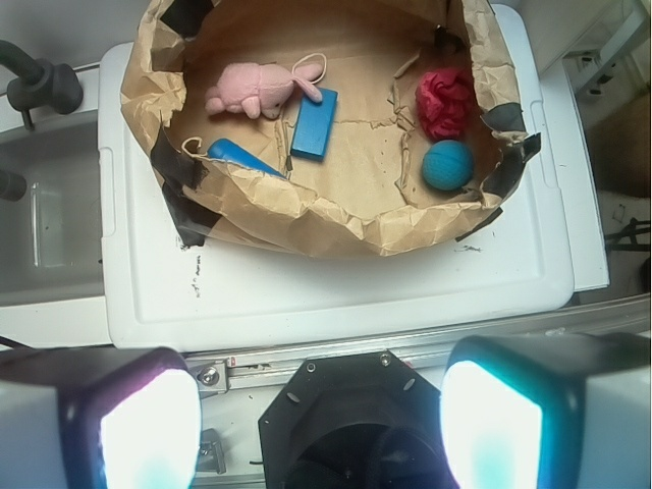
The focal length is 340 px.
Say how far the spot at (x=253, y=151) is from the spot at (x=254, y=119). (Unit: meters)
about 0.030 m
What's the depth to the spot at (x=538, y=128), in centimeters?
about 30.7 cm
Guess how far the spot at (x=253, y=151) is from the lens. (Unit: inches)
about 11.6 in
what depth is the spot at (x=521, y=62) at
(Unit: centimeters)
about 31.1 cm
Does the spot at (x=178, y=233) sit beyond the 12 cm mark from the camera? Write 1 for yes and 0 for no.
1
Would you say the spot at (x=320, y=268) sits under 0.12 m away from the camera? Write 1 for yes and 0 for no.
0
